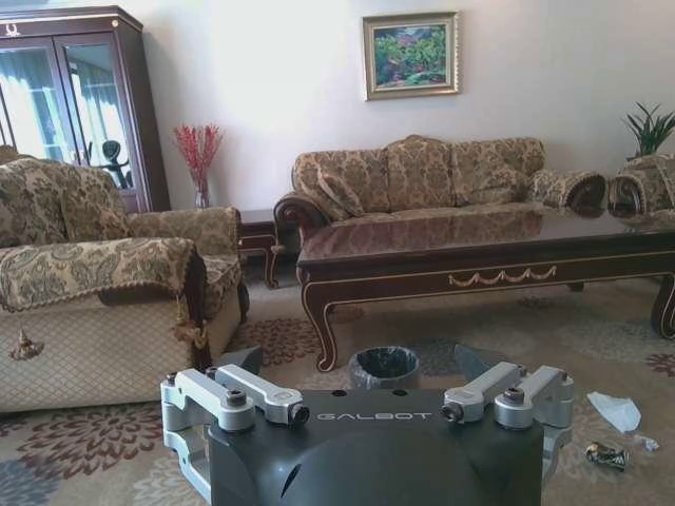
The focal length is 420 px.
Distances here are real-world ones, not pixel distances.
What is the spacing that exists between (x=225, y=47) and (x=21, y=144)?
1.73 metres

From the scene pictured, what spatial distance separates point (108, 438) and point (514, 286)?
1655 millimetres

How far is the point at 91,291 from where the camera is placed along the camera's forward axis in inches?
51.62

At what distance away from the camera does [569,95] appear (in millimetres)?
3536

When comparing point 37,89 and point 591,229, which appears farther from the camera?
point 37,89

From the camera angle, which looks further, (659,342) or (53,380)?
(659,342)

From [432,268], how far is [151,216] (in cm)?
155.2

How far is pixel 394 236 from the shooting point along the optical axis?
2.00 meters

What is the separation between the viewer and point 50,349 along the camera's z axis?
1.50m

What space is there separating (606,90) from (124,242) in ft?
12.98

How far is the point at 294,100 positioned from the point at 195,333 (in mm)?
2638

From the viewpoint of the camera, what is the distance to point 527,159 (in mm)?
3331

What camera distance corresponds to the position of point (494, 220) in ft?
7.28

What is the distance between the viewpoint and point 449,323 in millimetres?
2205

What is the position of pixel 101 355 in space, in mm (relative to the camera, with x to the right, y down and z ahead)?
(-872, 356, 1514)

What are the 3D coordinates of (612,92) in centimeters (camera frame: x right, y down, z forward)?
(234.4, -143.3, 353.9)

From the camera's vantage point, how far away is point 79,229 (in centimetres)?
174.1

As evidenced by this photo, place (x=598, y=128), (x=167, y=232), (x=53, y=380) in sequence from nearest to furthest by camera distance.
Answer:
(x=53, y=380)
(x=167, y=232)
(x=598, y=128)

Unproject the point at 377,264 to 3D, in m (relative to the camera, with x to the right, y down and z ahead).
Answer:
(0.152, 0.021, 1.679)

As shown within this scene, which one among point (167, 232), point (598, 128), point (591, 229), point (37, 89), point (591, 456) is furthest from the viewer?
point (598, 128)

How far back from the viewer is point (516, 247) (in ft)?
5.47

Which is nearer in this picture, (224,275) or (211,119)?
(224,275)

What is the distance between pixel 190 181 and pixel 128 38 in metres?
1.15
